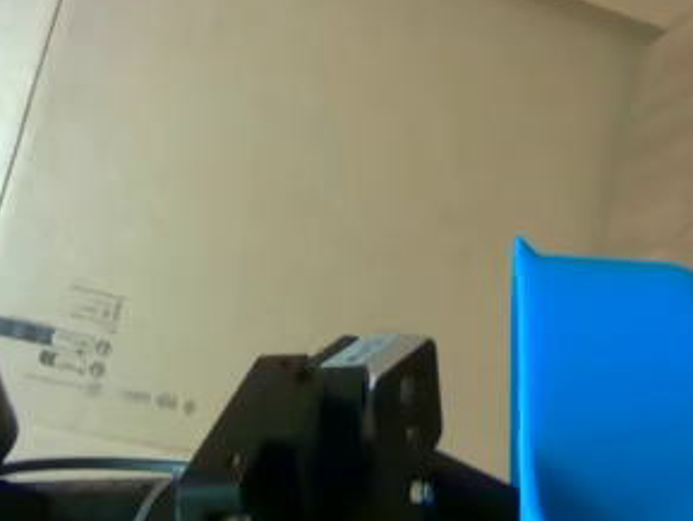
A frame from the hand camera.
Guess how far pixel x=152, y=10 is from the lens. In centimetres, please. Number only. Answer: 83.9
What's the distance to pixel x=622, y=27 from the camera position, in centimetres? Number only. Answer: 88.8
How far into the scene is pixel x=106, y=507, counting from the camera, in centimetres? Number only. Answer: 19.0
Would you say pixel x=502, y=332 lies more than 50 cm from where the camera is? True or false? Answer: true
How far does pixel x=195, y=114 lie from the point of view of this shot, in centimetres? Number only. Answer: 83.9
For this image, determine the depth of pixel x=29, y=318. In centimetres, please. Number only. Answer: 81.2
In this picture, how far from the camera is pixel x=653, y=27, in centimetres? Number only. Answer: 88.2
Measure pixel x=106, y=507 to pixel x=29, y=318, straight line. In centimetres, please. Number only. Answer: 67.0
